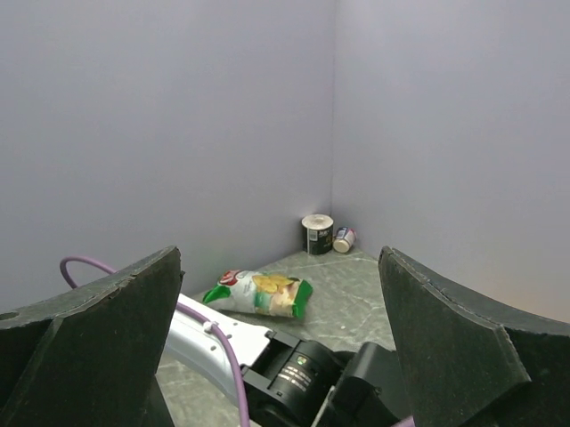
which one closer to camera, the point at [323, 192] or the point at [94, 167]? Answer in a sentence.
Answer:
In this photo, of the point at [323, 192] and the point at [94, 167], the one closer to the camera is the point at [94, 167].
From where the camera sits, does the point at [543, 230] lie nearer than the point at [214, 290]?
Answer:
yes
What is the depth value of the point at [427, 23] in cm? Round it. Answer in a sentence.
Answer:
Seen from the camera, the point at [427, 23] lies at a depth of 76 cm.
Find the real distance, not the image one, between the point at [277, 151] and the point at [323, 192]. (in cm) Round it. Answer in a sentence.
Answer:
The point at [277, 151] and the point at [323, 192] sit about 25 cm from each other.
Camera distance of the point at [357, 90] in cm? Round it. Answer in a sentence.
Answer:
The distance from the camera to the point at [357, 90] is 97 cm.
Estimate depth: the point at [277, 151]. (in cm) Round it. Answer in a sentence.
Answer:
Along the camera's viewing axis, the point at [277, 151] is 101 cm out.
